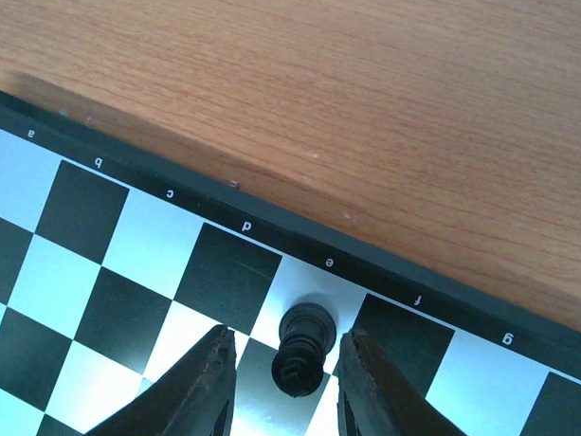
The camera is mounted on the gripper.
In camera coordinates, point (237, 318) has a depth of 13.4 centimeters.
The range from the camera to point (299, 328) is 11.3 centimeters.
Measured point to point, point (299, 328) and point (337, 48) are 10.6 centimeters apart.
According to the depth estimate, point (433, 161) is 14.1 centimeters from the camera.
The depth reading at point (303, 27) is 14.6 centimeters.
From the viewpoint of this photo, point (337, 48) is 14.5 centimeters away.
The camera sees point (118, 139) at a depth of 14.1 centimeters.
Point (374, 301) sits 12.7 centimeters from the camera.
